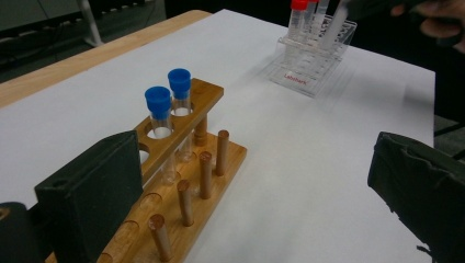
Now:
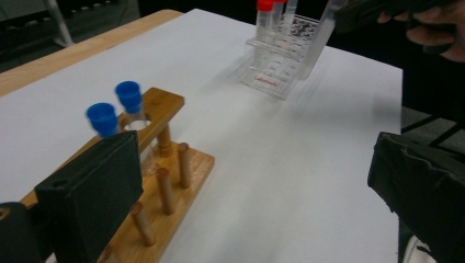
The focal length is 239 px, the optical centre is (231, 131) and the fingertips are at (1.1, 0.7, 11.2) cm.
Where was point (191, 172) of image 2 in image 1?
[226, 161]
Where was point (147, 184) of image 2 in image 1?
[184, 169]
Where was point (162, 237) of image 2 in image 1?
[199, 219]
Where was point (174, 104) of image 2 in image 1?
[215, 94]
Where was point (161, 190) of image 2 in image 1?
[202, 173]
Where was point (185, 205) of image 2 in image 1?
[220, 192]
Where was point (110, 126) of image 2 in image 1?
[163, 108]
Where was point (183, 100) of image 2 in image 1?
[223, 91]
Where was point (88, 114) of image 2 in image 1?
[145, 95]
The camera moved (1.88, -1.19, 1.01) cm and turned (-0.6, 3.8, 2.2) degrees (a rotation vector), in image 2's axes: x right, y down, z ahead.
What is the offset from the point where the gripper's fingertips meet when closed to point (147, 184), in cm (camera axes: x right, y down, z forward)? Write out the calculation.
Same point in image 1: (184, 169)
Lens distortion: small
With the camera's turn undone = (184, 169) rotated by (0.6, -3.8, -2.2) degrees = (169, 169)
Parallax in x = 169 - 147 = 22 px
Pixels from centre = 169 - 231 = -62 px
Depth = (focal length × move right - pixels from centre × move ahead) / parallax = (239 × 1.88 - (-62) × 1.01) / 22 = (449.32 - (-62.62)) / 22 = 511.94 / 22 = 23.3 cm
Right of the camera ≈ -8.3 cm
Down from the camera ≈ 5.3 cm
From the fingertips = (right, down, depth) - fingertips = (-8.3, 5.3, 23.3) - (1.1, 0.7, 11.2) = (-9.4, 4.6, 12.1) cm
Between the fingers? no
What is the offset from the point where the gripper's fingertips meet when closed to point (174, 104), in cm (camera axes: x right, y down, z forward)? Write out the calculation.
Same point in image 1: (215, 94)
Lens distortion: small
With the camera's turn undone = (215, 94) rotated by (0.6, -3.8, -2.2) degrees = (197, 92)
Parallax in x = 197 - 174 = 23 px
Pixels from centre = 197 - 231 = -34 px
Depth = (focal length × move right - pixels from centre × move ahead) / parallax = (239 × 1.88 - (-34) × 1.01) / 23 = (449.32 - (-34.34)) / 23 = 483.66 / 23 = 21.0 cm
Right of the camera = (x - centre x) × depth / focal length = (174 - 231) × 21.0 / 239 = -5.0 cm
Down from the camera = (y - centre y) × depth / focal length = (104 - 131) × 21.0 / 239 = -2.4 cm
From the fingertips = (right, down, depth) - fingertips = (-5.0, -2.4, 21.0) - (1.1, 0.7, 11.2) = (-6.1, -3.1, 9.8) cm
Between the fingers? no
